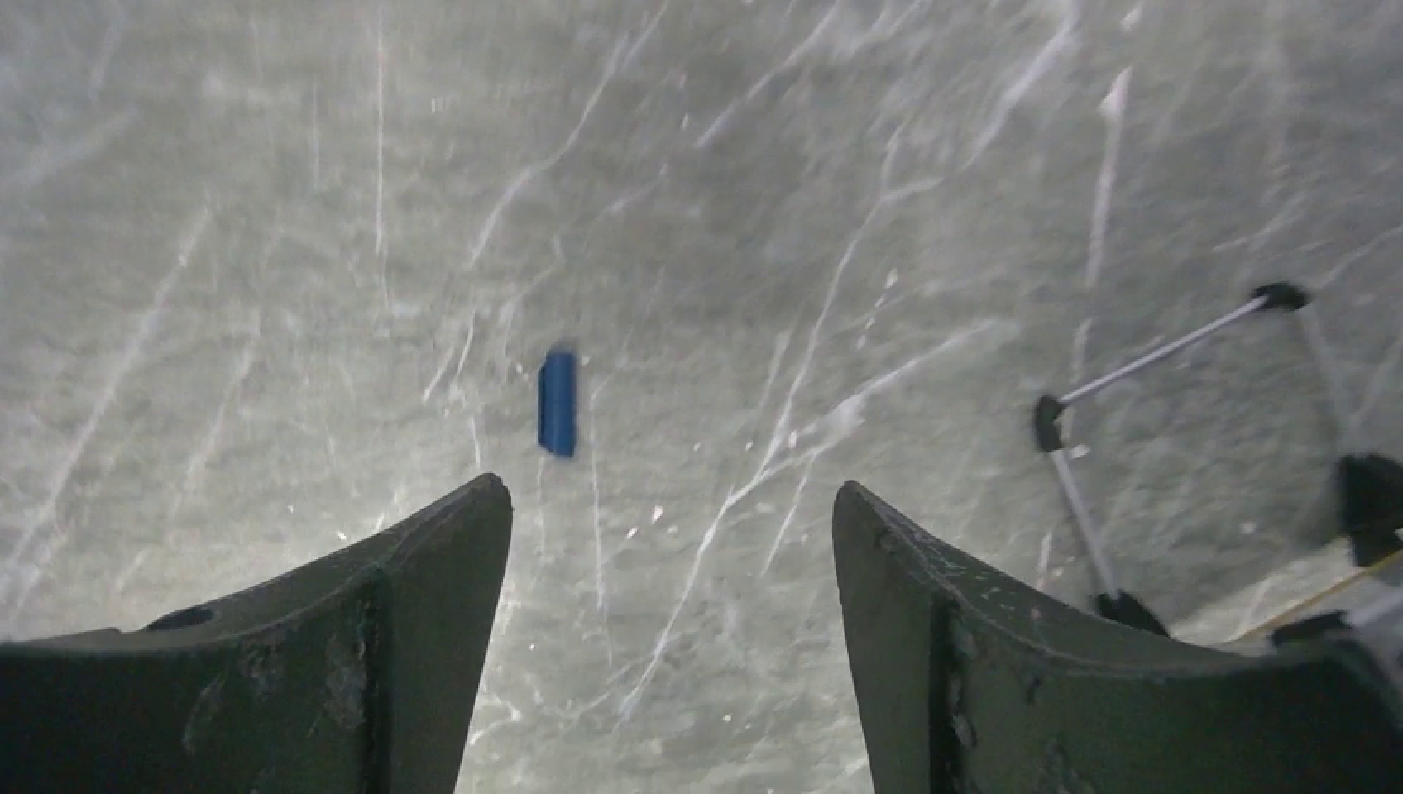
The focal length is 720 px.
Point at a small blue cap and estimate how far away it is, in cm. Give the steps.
Pixel: (558, 402)
Edge pixels: (556, 455), (559, 343)
Size in pixels = sqrt((559 - 556)^2 + (455 - 343)^2) = 112 px
True size: about 4.6 cm
Distance = focal length * true size / size in pixels = 720 * 4.6 / 112 = 29.6 cm
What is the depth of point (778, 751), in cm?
33.3
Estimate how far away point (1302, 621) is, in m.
0.381
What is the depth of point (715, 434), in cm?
30.9
